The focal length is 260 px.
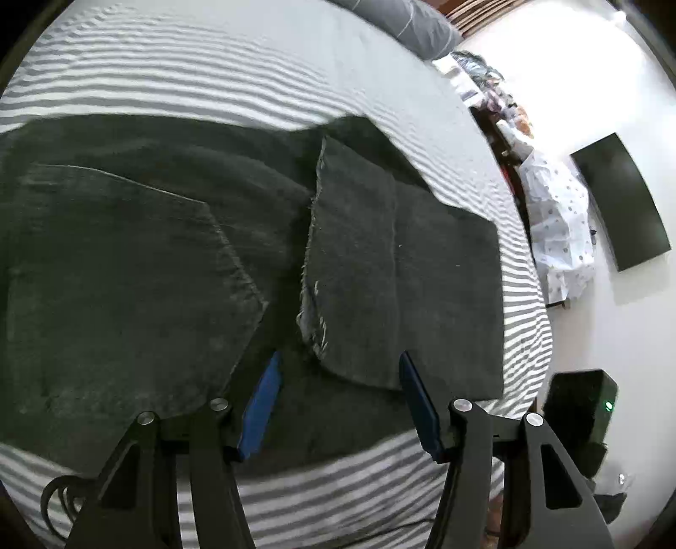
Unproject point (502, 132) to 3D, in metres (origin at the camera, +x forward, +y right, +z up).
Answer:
(1.248, 1.089, 1.015)

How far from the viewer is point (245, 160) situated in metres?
0.138

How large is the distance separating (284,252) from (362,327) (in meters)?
0.064

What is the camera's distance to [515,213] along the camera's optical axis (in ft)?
1.900

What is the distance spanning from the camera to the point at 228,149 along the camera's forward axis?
0.436 feet

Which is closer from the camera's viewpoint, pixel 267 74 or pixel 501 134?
pixel 267 74

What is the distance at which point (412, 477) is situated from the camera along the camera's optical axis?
18.1 cm

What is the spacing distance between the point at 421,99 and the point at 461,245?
35.8 cm

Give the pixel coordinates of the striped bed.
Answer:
(211, 75)

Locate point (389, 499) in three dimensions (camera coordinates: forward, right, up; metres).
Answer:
(0.163, 0.043, -0.183)

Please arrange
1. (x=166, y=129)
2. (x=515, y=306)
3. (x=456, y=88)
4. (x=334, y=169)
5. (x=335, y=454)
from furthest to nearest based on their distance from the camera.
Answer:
(x=456, y=88)
(x=515, y=306)
(x=334, y=169)
(x=335, y=454)
(x=166, y=129)

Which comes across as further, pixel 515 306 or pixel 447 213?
pixel 515 306

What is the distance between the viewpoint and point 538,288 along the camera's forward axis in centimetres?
55.7

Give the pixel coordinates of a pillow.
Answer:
(406, 21)

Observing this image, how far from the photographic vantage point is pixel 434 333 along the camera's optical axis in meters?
0.199

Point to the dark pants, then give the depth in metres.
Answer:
(169, 254), 0.109 metres

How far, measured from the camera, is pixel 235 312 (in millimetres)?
124

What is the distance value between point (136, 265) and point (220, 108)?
0.421 feet

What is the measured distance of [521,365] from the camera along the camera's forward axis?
34.9 cm

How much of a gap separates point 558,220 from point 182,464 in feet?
5.450
